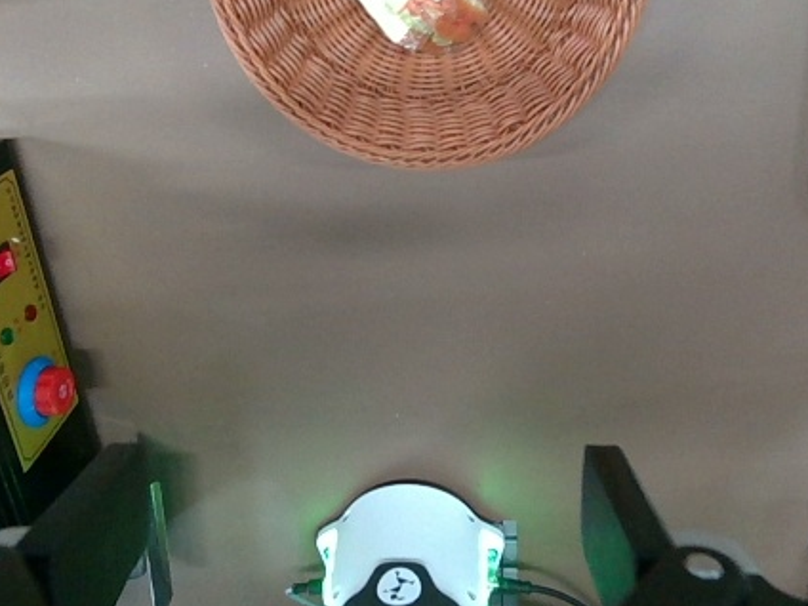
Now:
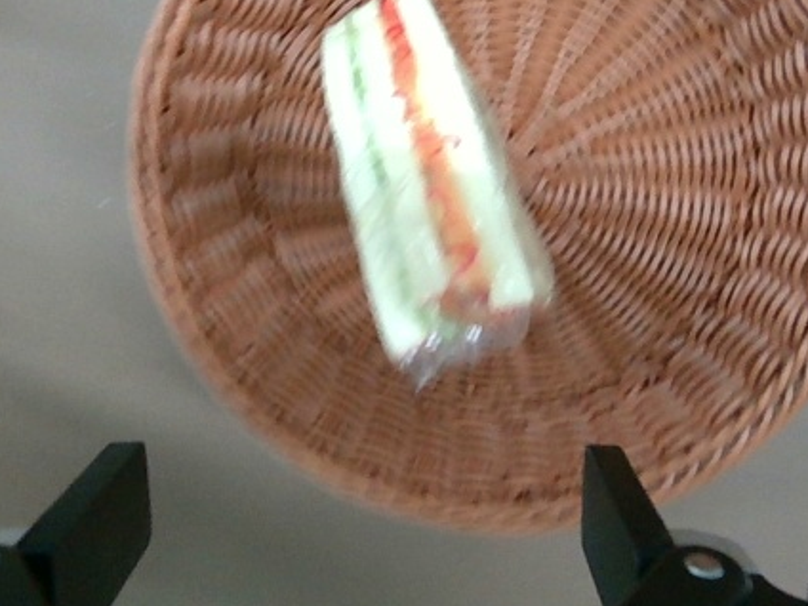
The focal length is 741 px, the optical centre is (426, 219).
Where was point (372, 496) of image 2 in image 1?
[426, 160]
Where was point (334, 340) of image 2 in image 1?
[372, 91]
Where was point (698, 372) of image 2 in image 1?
[587, 20]
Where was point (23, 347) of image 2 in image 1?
[193, 175]
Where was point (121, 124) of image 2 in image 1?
[197, 11]
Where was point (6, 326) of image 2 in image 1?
[178, 166]
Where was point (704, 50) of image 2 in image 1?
out of view
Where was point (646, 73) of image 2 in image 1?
out of view
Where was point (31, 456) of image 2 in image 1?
[223, 242]
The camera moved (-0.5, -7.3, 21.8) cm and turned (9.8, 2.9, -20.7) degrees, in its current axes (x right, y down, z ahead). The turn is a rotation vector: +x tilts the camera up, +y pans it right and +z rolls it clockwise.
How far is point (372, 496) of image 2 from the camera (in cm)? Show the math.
In image 1: (426, 160)
Lens distortion: small
Corrected for the turn = (426, 160) rotated by (-9.8, -2.9, 20.7) degrees = (387, 281)
Parallax in y = 281 - 496 = -215 px
Pixels from centre = 281 - 219 = 62 px
Depth = (focal length · move down - pixels from centre · move ahead) / parallax = (741 · (-7.3) - 62 · 21.8) / (-215) = (-5409.3 - 1351.6) / (-215) = -6760.9 / (-215) = 31.4 cm
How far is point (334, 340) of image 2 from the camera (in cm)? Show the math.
In image 1: (372, 91)
Lens distortion: small
Corrected for the turn = (372, 91) rotated by (-9.8, -2.9, 20.7) degrees = (362, 199)
Parallax in y = 199 - 340 = -141 px
Pixels from centre = 199 - 219 = -20 px
Depth = (focal length · move down - pixels from centre · move ahead) / parallax = (741 · (-7.3) - (-20) · 21.8) / (-141) = (-5409.3 - (-436)) / (-141) = -4973.3 / (-141) = 35.3 cm
